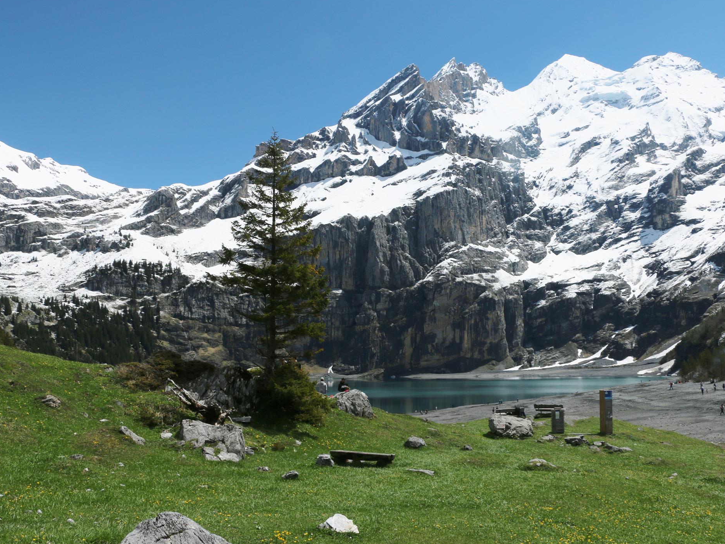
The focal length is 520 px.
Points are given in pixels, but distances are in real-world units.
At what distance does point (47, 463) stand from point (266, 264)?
2087 centimetres

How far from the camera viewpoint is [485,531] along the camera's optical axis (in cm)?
1632

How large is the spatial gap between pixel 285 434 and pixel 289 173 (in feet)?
63.4

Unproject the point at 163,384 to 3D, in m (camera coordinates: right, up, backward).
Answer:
(-11.92, -6.76, -31.18)

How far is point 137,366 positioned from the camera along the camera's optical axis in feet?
105

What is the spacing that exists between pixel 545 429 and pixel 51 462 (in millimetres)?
38610

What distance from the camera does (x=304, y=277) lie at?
35620 millimetres

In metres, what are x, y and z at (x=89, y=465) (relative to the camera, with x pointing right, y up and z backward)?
(-10.01, -7.07, -18.98)

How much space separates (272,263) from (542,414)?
35571 mm

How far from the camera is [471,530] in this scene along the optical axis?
16310 millimetres

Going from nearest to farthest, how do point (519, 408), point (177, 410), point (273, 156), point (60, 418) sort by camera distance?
1. point (60, 418)
2. point (177, 410)
3. point (273, 156)
4. point (519, 408)

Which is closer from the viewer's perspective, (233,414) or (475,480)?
(475,480)

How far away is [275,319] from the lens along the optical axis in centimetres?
3549

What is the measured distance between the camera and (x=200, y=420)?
89.2ft

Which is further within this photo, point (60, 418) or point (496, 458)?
point (496, 458)

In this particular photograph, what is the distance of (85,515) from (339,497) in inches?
343

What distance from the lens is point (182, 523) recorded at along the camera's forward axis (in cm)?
1061

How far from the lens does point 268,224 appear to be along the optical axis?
123 feet

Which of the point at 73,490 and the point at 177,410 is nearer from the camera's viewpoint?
the point at 73,490

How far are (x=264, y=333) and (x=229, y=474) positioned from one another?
15147 mm

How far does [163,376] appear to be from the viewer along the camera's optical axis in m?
31.7

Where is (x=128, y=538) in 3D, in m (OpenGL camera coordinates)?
(-4.51, -5.15, -10.02)

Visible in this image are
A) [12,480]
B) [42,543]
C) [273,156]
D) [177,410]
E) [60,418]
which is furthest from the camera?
[273,156]
